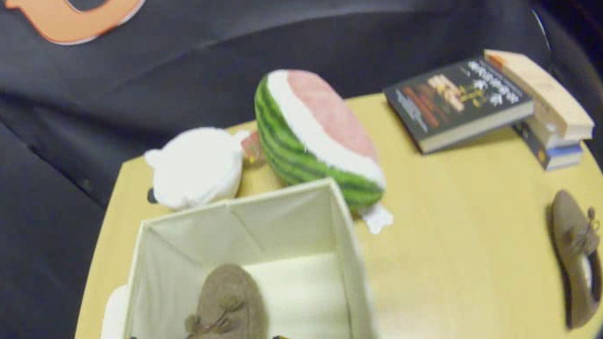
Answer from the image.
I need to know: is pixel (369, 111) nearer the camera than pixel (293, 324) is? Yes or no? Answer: No
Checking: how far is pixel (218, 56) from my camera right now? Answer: About 0.59 m
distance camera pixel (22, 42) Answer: About 0.37 m
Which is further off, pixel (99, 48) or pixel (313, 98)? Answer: Pixel (99, 48)
